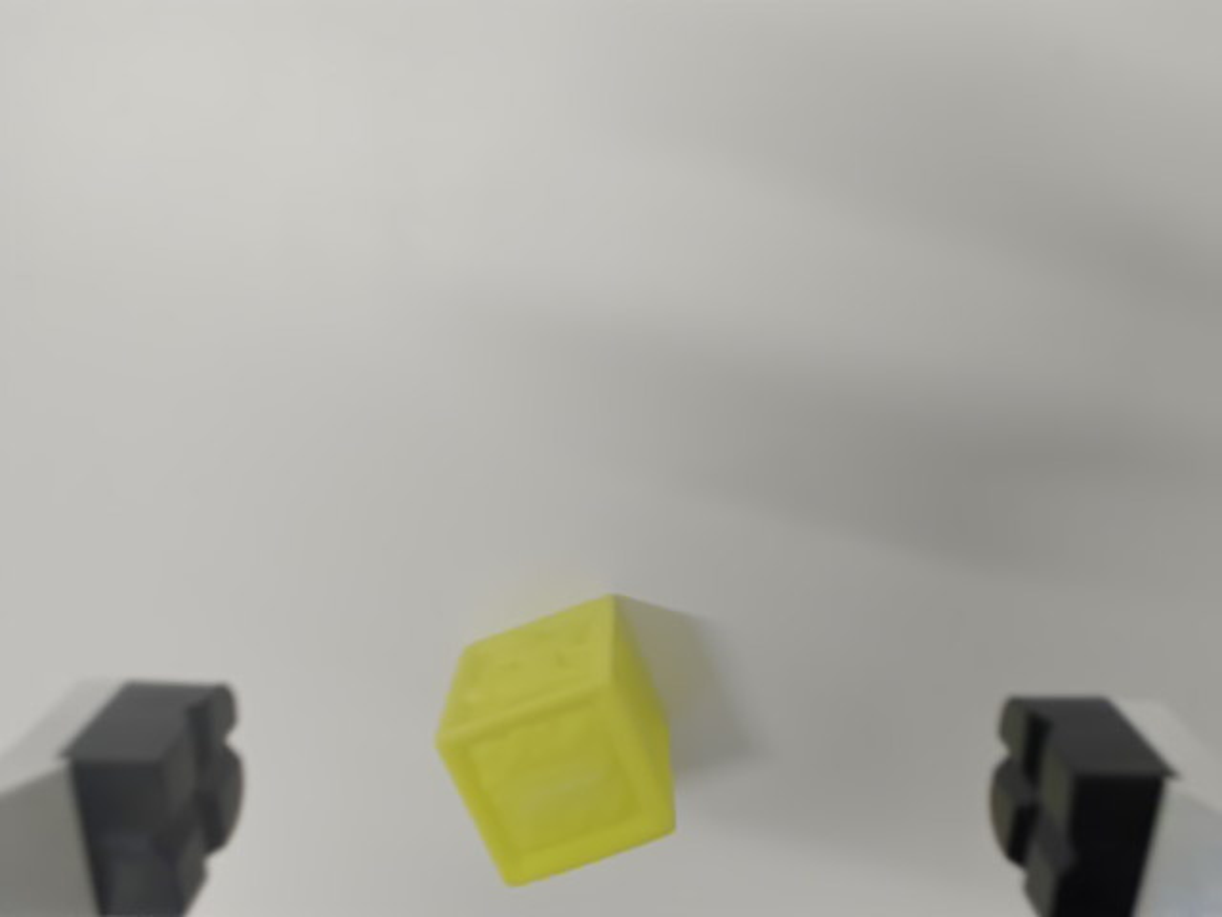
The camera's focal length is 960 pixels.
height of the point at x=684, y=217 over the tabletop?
Roughly 0 millimetres.

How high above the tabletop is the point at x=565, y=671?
Roughly 38 millimetres.

